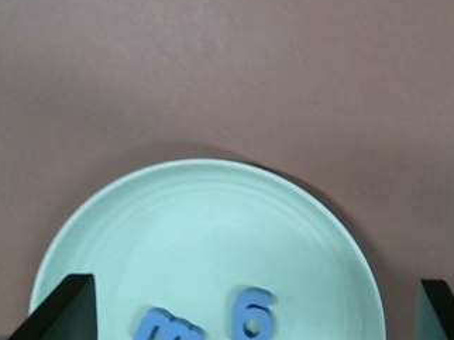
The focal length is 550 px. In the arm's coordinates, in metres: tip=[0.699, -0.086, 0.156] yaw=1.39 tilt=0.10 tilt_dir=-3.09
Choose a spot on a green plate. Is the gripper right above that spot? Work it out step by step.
Green plate: pixel (260, 193)
Where the gripper would land: (281, 210)
Error right in the image ≈ -0.012 m
Error up in the image ≈ 0.010 m
Image right, in the arm's axes = (cos(yaw), sin(yaw)) = (cos(1.39), sin(1.39)) = (0.180, 0.984)
Image up, in the arm's axes = (-sin(yaw), cos(yaw)) = (-0.984, 0.180)
Move = error right × image right + error up × image up = -0.012 × (0.180, 0.984) + 0.010 × (-0.984, 0.180) = (-0.012, -0.010) m
New position = tip + move = (0.699, -0.086) + (-0.012, -0.010) = (0.687, -0.096) m
Length of the move = √((-0.012)² + (-0.010)²) = 0.016 m
Lined up (within 0.02 m)? 0.016 < 0.02, so yes
